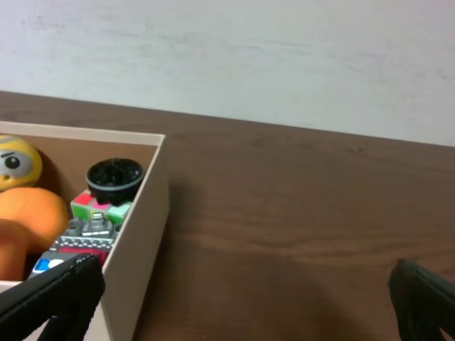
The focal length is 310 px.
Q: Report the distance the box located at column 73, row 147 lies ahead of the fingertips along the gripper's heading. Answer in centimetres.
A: 21.8 centimetres.
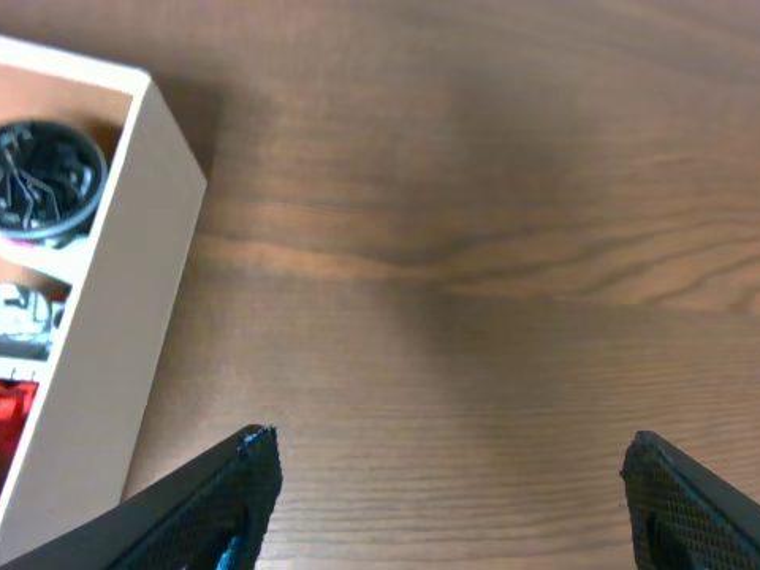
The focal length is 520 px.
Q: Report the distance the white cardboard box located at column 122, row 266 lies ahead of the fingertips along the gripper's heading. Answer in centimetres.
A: 11.8 centimetres.
